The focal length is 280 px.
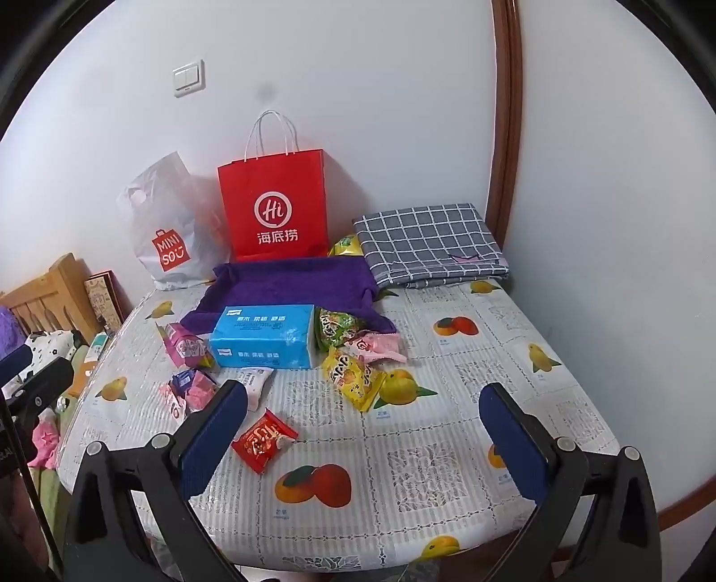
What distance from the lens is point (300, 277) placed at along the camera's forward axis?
23.41 inches

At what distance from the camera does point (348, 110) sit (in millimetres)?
524

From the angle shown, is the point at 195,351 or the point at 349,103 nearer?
the point at 195,351

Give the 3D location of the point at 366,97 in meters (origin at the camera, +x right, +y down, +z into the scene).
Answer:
(0.006, -0.477, 0.508)

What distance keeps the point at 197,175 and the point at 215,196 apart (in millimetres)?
77

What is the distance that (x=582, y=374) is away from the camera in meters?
0.436

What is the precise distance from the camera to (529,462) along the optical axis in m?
0.062

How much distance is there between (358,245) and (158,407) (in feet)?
1.712

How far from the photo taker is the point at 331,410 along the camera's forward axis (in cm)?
32.8

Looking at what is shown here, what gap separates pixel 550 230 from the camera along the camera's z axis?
0.513 m

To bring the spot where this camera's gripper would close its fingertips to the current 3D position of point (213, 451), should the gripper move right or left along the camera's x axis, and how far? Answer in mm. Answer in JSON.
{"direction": "left", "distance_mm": 51}

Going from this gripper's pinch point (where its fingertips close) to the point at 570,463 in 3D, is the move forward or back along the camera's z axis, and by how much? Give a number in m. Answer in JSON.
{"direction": "back", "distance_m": 0.079}

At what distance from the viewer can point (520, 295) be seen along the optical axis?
667mm

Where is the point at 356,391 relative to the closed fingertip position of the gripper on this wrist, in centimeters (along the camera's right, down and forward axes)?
(-1.0, 7.1, 20.1)

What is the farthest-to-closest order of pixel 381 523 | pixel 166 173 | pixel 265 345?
1. pixel 166 173
2. pixel 265 345
3. pixel 381 523

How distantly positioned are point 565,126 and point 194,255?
2.853 feet

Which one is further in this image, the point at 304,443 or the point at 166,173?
the point at 166,173

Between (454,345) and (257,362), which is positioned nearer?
(257,362)

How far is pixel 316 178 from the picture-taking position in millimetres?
524

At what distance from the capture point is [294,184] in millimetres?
522

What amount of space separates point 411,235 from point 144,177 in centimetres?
62.3

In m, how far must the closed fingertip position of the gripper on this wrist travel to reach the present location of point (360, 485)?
0.195

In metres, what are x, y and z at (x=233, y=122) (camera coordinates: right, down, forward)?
(-0.307, -0.429, 0.495)

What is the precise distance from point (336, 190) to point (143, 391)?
602 mm

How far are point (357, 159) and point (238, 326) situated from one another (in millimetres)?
474

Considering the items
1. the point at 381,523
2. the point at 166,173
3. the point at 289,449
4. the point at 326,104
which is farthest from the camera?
the point at 326,104

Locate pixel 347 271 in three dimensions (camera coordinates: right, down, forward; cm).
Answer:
(-3.6, -7.0, 59.5)
